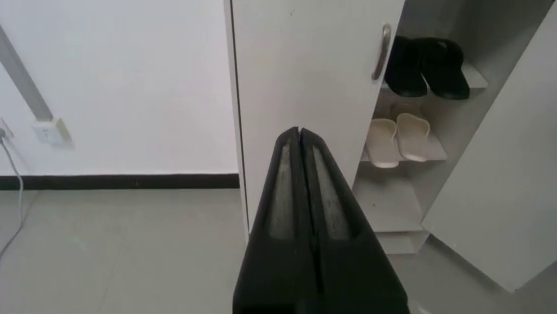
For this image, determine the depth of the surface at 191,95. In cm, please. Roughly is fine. 84cm.
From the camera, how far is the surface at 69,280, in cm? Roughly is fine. 88cm.
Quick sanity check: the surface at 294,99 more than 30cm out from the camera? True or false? True.
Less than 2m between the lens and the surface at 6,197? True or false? True.
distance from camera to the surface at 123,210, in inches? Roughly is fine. 40in.
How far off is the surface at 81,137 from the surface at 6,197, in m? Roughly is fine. 0.39m.
